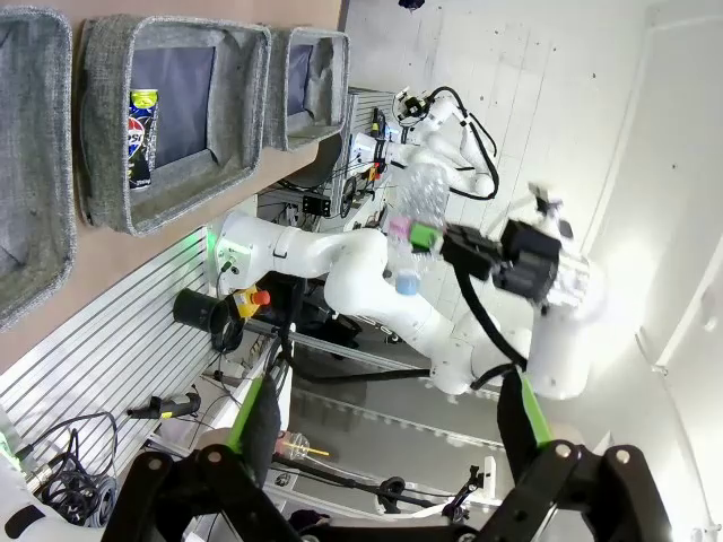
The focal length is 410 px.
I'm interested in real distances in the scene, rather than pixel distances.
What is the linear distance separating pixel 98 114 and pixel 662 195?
9.559ft

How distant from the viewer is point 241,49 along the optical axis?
0.502 meters

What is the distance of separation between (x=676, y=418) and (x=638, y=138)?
215.5cm

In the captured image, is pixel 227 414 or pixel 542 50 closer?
pixel 227 414

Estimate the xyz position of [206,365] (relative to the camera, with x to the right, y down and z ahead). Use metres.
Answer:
(-0.432, 0.239, 1.044)

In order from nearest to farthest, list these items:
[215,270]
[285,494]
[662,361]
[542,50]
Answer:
1. [285,494]
2. [215,270]
3. [662,361]
4. [542,50]

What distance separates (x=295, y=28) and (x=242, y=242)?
1.680ft

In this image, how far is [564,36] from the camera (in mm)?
2624

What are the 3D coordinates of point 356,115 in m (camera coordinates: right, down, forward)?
(-0.041, -0.799, 1.914)

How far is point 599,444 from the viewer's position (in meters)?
2.241

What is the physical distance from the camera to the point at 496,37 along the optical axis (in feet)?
9.200

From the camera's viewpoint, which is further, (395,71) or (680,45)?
(395,71)

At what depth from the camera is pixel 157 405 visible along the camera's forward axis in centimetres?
80.4

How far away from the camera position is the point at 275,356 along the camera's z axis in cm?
127.4

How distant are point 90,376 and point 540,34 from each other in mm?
3536

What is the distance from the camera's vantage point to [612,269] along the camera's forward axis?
9.064 ft

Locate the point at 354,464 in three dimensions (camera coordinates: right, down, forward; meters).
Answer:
(-0.079, 1.410, 2.873)

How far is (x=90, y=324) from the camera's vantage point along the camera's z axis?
583 millimetres

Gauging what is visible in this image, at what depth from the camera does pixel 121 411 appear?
2.287 feet

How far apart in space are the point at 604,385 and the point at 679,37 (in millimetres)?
2573

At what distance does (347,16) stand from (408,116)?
2026 mm

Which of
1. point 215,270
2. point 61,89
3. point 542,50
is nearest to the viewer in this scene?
point 61,89

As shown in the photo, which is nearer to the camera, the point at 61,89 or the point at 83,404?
the point at 61,89
